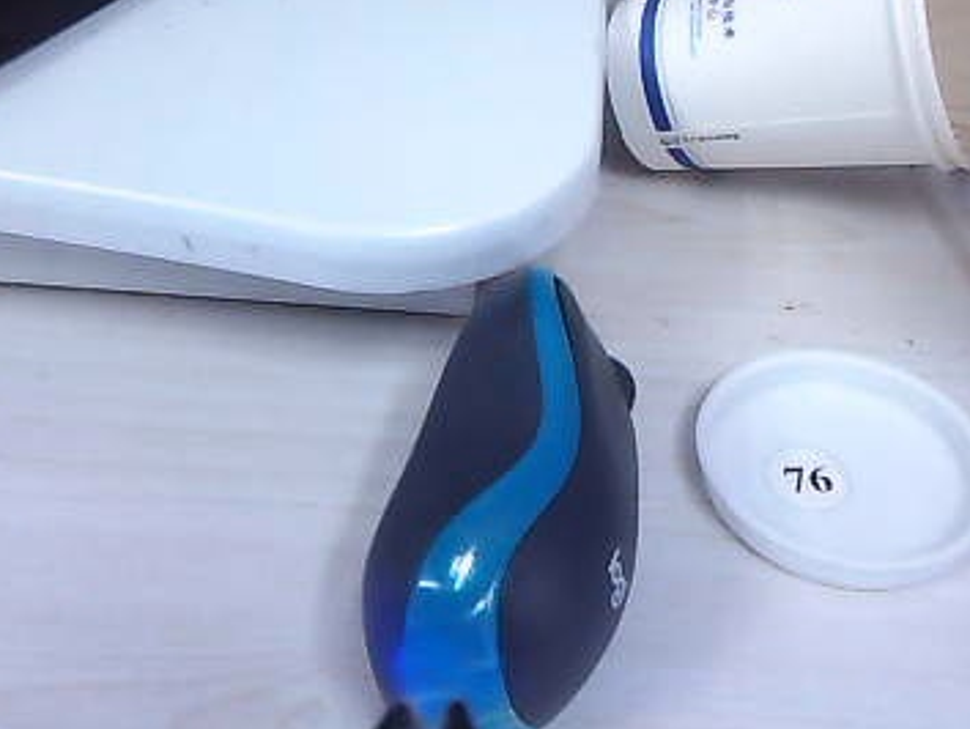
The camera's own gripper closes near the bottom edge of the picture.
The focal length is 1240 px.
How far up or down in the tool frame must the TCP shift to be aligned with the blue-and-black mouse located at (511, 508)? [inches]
The gripper should go 2.8 in down.
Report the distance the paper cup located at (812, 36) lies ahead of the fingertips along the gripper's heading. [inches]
Close to 9.4 in.
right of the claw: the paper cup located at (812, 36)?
Yes
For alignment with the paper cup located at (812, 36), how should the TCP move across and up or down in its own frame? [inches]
Shift 2.8 in right and 1.7 in down.
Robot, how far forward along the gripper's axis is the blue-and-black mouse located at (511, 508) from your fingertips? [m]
Around 0.094 m to go.
